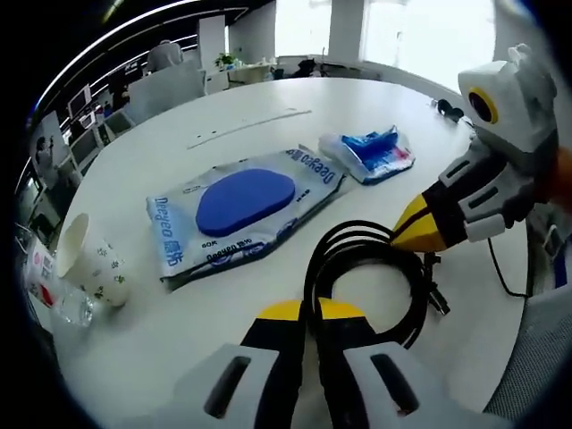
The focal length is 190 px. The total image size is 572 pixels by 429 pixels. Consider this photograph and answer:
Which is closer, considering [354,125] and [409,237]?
[409,237]

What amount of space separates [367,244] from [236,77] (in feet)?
16.931

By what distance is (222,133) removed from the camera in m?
0.324

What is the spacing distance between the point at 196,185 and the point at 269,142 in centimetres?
14.8

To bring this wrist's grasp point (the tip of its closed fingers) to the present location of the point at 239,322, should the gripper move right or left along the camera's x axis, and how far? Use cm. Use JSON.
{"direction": "left", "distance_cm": 4.5}

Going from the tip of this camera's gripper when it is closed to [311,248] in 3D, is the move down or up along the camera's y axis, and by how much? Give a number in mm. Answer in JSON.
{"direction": "up", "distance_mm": 25}

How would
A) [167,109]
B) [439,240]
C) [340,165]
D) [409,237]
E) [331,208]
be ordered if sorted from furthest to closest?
[167,109] > [340,165] > [331,208] > [409,237] > [439,240]

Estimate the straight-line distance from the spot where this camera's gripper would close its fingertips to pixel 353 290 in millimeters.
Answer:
46

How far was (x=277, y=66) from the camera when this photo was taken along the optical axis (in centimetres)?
204.0

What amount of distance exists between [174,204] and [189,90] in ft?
3.475

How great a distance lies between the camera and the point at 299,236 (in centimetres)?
17.4

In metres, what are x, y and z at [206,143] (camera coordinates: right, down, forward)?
(-0.183, -0.143, 0.300)

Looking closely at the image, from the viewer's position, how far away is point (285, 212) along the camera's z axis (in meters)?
0.184

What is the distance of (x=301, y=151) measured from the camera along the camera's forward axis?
0.240 meters

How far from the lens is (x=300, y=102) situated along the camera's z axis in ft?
1.519

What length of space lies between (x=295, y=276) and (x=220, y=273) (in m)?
0.064

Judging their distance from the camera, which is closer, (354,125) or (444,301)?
(444,301)

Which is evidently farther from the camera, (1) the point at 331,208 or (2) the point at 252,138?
(2) the point at 252,138

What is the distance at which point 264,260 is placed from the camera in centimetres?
15.7

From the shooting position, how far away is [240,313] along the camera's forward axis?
0.126 metres

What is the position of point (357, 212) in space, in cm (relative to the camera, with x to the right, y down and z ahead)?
(5.8, -0.8, 19.5)

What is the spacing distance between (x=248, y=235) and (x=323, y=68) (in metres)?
2.920

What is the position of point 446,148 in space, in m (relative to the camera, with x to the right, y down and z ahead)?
(0.352, -0.175, 0.343)

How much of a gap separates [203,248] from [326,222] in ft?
0.389

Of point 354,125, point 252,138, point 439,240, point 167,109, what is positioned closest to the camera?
point 439,240

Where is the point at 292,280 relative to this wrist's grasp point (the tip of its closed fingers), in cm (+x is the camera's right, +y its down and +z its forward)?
(-0.6, -0.2, 2.2)

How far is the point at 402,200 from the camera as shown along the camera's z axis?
0.690 feet
